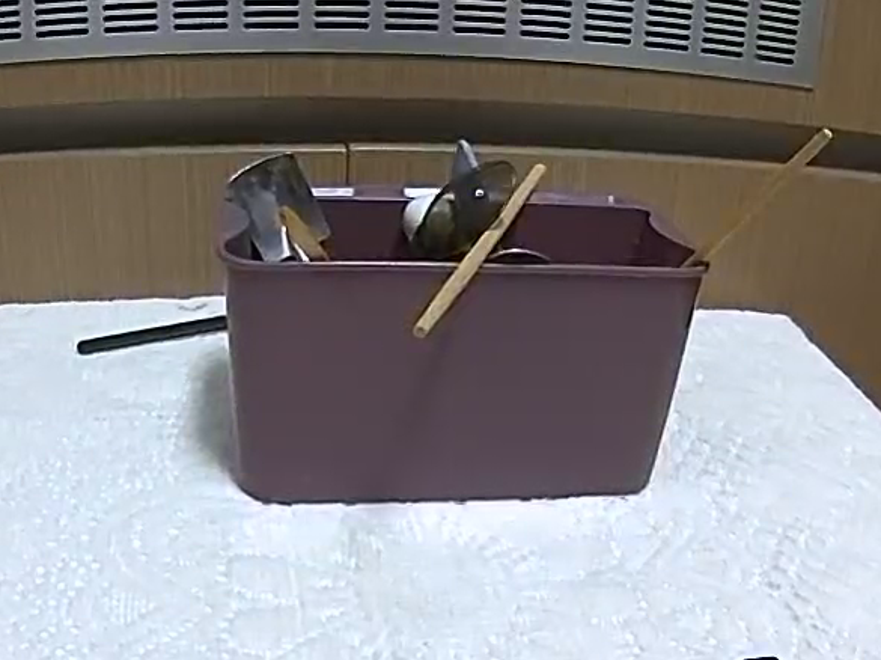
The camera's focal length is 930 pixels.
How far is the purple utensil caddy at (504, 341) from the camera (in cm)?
35.9
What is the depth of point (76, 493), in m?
0.372
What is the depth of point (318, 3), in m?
0.459
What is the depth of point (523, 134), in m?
0.510
